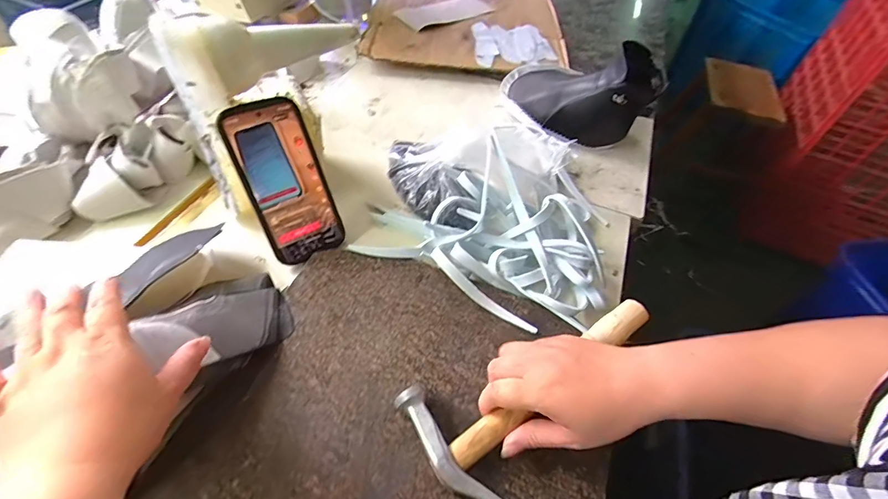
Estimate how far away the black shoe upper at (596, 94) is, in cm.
63.7
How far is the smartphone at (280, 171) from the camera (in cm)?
44.3
